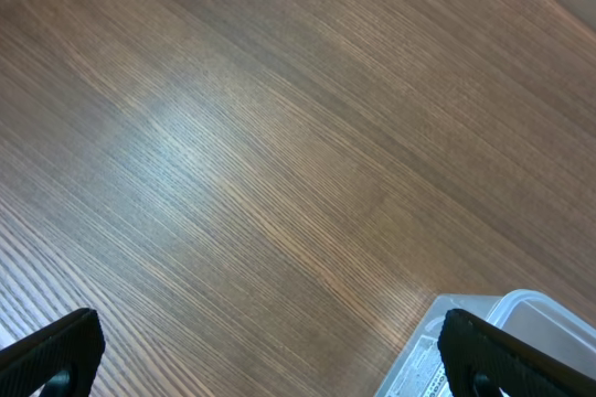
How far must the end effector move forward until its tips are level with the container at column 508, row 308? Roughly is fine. Along the gripper's pointing direction, the container lies ahead of the fingertips by 9 centimetres.
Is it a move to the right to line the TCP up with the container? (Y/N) Y
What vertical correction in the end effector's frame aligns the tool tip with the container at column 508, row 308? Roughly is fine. For the arm to point straight at the container at column 508, row 308, its up/down shift in gripper coordinates is 8 centimetres down.
